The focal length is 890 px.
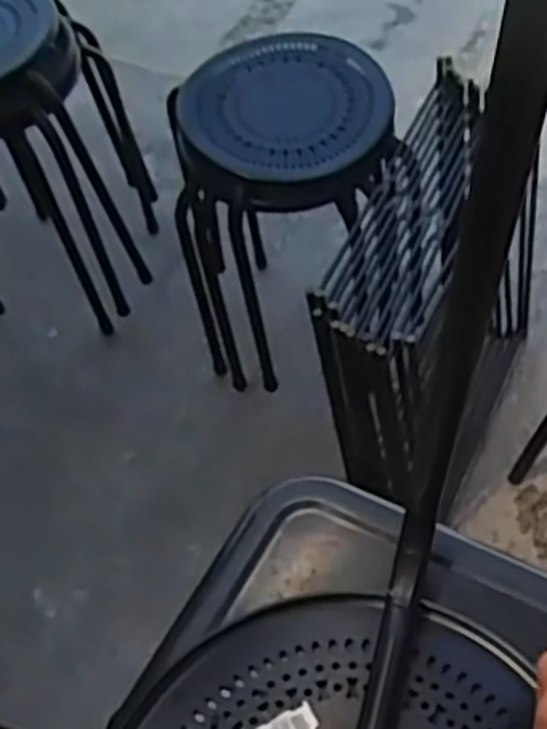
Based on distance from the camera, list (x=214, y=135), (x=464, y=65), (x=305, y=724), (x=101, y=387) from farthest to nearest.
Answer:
(x=464, y=65), (x=101, y=387), (x=214, y=135), (x=305, y=724)

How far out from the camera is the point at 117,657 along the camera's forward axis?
1323 millimetres

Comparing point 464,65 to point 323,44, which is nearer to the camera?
point 323,44

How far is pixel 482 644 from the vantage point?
0.515 m

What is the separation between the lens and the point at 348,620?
533 mm

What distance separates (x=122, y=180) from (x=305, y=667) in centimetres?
140.7

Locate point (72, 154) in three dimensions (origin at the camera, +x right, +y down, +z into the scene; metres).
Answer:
(-0.301, -0.315, 1.413)

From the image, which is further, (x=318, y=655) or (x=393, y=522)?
(x=393, y=522)

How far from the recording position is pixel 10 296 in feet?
5.685

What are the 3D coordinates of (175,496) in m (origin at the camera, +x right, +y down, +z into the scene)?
(-0.158, 0.217, 1.459)

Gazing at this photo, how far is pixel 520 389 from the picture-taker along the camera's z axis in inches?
57.89

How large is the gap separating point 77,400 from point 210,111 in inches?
24.34

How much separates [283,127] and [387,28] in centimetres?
144.6

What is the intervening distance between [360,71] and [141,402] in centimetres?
68.0

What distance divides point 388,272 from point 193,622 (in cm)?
76.2

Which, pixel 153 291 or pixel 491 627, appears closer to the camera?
pixel 491 627

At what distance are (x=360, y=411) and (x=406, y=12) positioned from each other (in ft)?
5.572

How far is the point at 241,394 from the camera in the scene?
1533 millimetres

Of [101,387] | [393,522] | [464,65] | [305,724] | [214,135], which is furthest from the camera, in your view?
[464,65]

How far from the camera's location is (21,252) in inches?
70.17

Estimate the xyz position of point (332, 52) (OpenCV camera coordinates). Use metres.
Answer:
(0.085, -0.432, 1.275)

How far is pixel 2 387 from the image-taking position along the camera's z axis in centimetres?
161.3

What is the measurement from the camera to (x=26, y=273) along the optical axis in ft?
5.792
